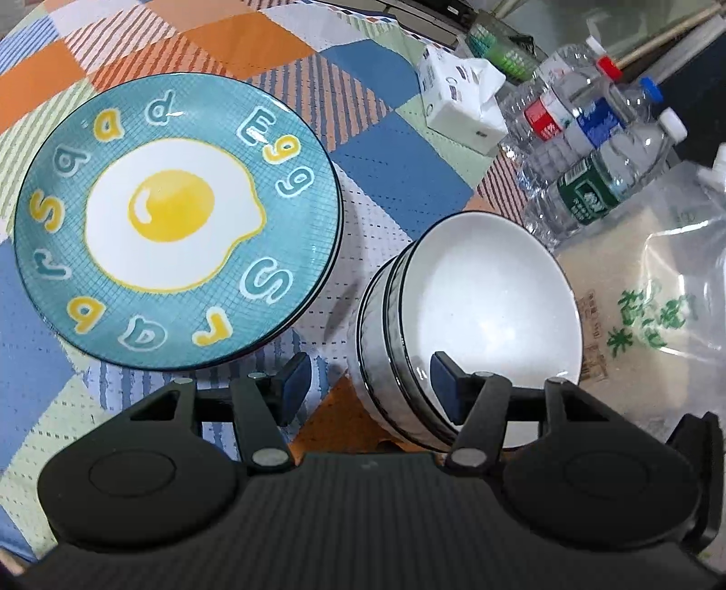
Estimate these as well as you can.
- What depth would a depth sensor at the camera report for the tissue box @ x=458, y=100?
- 32.0 cm
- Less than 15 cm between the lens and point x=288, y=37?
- no
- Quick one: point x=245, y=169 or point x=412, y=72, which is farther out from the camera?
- point x=412, y=72
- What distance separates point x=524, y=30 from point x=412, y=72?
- 171.5 cm
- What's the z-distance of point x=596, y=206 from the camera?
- 28.5 cm
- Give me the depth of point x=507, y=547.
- 3.6 cm
